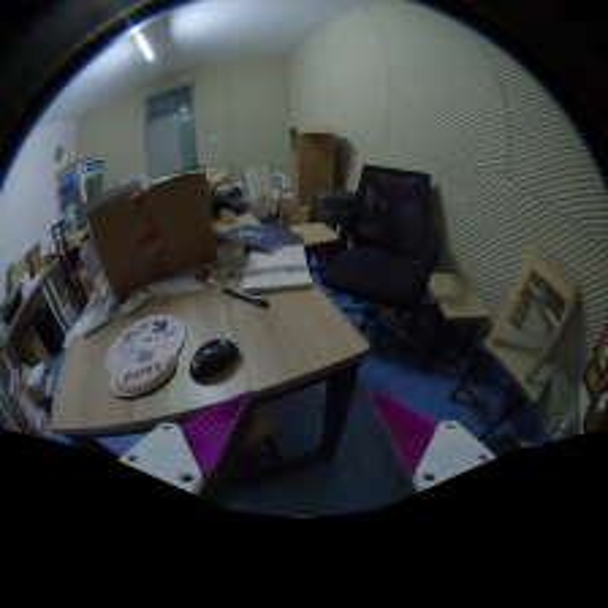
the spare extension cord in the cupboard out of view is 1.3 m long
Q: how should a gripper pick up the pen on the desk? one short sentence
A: close the fingers gently across the middle of its barrel and lift straight up.
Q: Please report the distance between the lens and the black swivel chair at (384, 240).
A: 142.1 centimeters
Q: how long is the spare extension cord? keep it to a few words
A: 1.3 m
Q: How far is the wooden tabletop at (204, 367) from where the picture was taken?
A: 38.1 centimeters
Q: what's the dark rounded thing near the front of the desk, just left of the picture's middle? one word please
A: mouse
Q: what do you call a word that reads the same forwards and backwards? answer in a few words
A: a palindrome
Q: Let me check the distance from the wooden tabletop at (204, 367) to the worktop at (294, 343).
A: 17.4 centimeters
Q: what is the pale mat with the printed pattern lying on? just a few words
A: on the wooden desk
